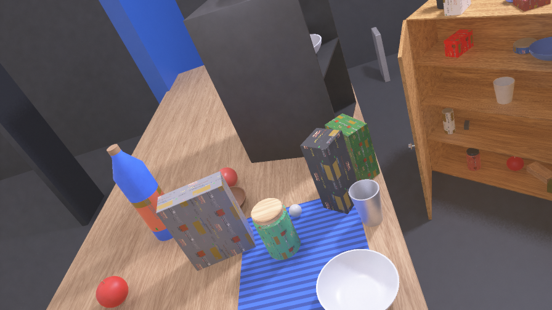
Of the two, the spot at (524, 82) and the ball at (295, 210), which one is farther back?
The spot at (524, 82).
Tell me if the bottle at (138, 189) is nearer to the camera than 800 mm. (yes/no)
No.
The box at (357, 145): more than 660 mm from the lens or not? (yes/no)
Yes.
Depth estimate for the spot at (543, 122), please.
1828 mm.
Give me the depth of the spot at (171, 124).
1815 mm.
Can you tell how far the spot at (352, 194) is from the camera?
912 mm.
